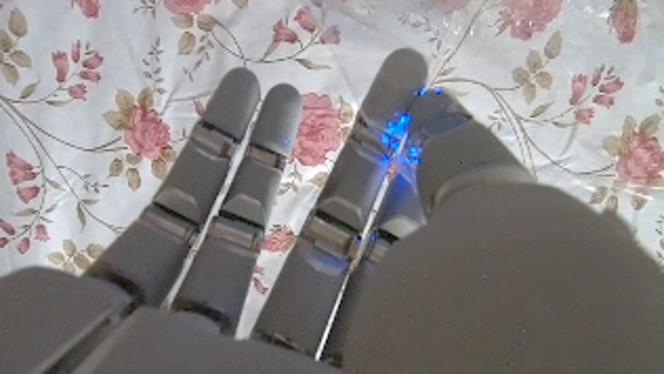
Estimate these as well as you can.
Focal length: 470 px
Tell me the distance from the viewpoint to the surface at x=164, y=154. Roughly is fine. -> Roughly 58 cm.
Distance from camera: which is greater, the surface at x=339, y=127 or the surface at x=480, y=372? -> The surface at x=339, y=127.
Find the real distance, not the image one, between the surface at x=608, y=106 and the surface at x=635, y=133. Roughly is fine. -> Roughly 5 cm.
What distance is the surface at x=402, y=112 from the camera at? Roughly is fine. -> Roughly 13 cm.
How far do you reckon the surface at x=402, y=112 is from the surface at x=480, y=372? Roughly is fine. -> Roughly 10 cm.
